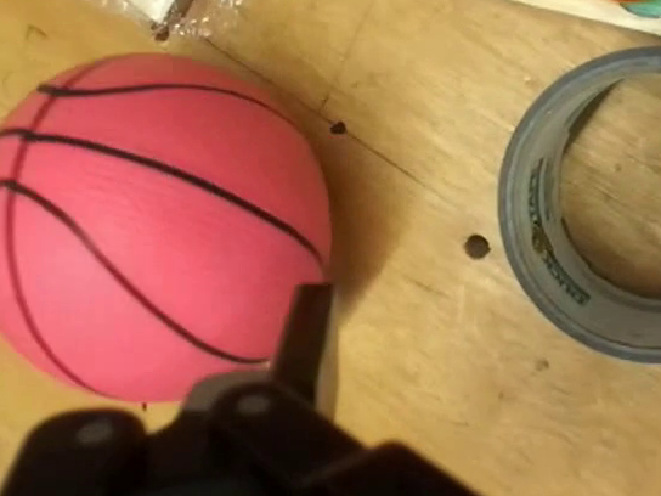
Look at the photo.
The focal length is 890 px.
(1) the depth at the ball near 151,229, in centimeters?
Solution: 26.4 centimeters
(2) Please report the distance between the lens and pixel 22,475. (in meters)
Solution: 0.104 meters
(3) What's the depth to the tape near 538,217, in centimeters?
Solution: 28.4 centimeters
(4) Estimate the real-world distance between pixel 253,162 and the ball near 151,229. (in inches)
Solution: 1.5 inches
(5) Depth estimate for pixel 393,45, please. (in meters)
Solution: 0.325 meters
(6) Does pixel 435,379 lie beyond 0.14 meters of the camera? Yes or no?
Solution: Yes
